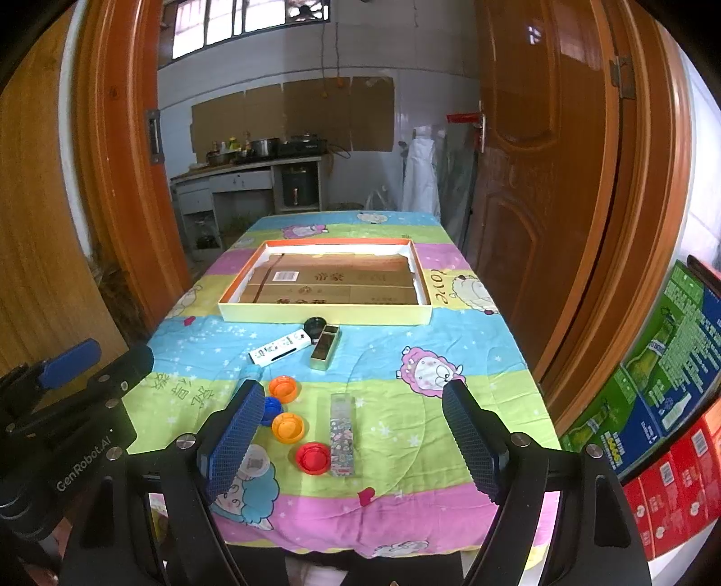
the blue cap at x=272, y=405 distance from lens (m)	0.253
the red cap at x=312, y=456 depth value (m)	0.219
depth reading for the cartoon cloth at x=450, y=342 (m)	0.338
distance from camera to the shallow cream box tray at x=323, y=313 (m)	0.360
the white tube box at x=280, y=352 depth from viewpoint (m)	0.319
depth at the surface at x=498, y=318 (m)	0.375
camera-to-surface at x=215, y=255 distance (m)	2.053
